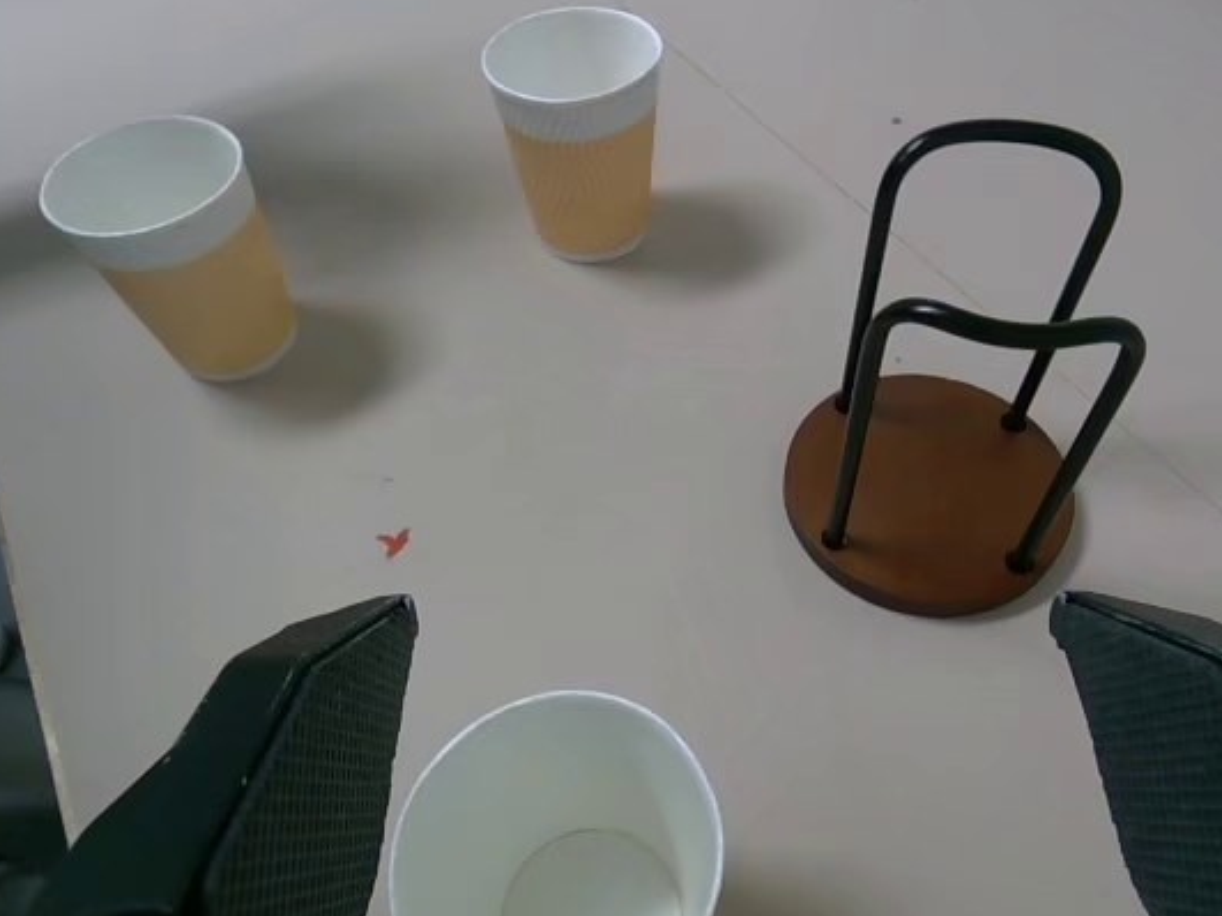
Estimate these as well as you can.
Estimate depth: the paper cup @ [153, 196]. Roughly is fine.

Somewhere near 35 centimeters.

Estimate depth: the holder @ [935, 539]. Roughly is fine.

Somewhere near 32 centimeters.

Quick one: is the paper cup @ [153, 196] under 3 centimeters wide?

no

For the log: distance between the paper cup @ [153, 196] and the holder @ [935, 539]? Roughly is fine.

They're about 33 centimeters apart.

